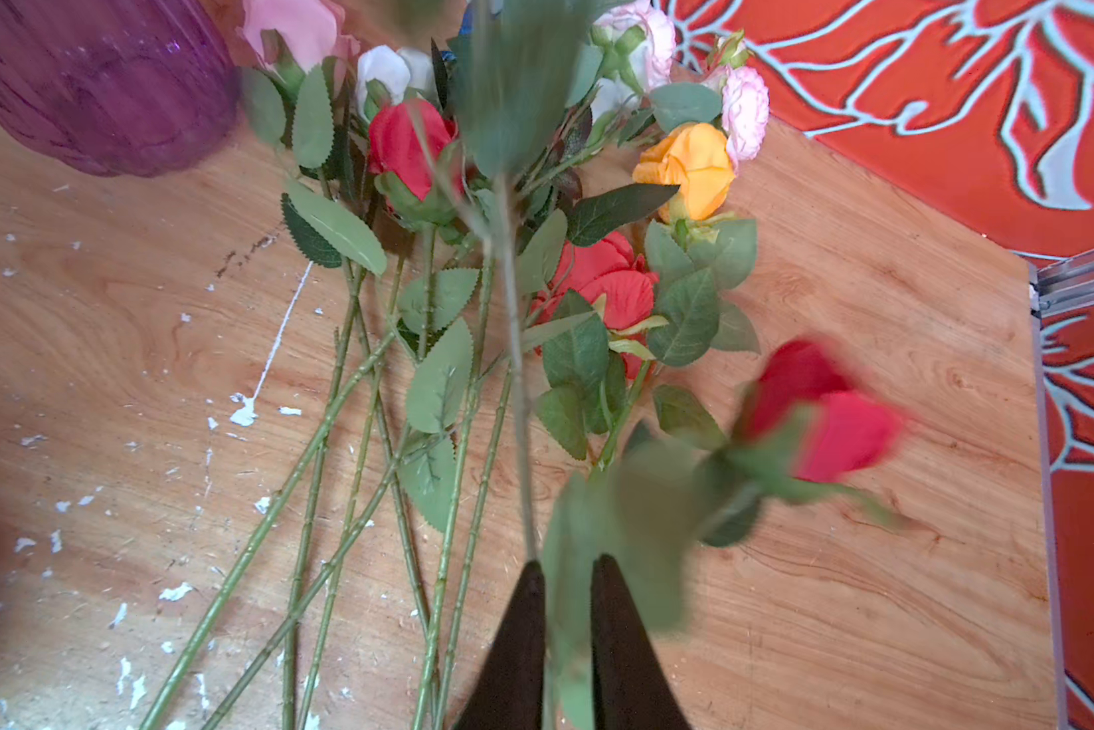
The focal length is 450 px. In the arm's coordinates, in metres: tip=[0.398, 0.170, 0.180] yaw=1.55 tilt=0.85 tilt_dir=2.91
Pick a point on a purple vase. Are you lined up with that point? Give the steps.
Purple vase: at (87, 48)
Spot straight below the gripper: (495, 532)
Error right in the picture ~ -0.189 m
Error up in the picture ~ 0.183 m
Picture right, in the arm's axes = (cos(yaw), sin(yaw)) = (cos(1.55), sin(1.55)) = (0.021, 1.000)
Picture up, in the arm's axes = (-sin(yaw), cos(yaw)) = (-1.000, 0.021)
Move = error right * picture right + error up * picture up = -0.189 * (0.021, 1.000) + 0.183 * (-1.000, 0.021) = (-0.187, -0.185) m
New position = tip + move = (0.398, 0.170) + (-0.187, -0.185) = (0.211, -0.015) m
Distance to move = sqrt((-0.187)**2 + (-0.185)**2) = 0.263 m
Lined up (within 0.02 m)? 0.263 >= 0.02, so no
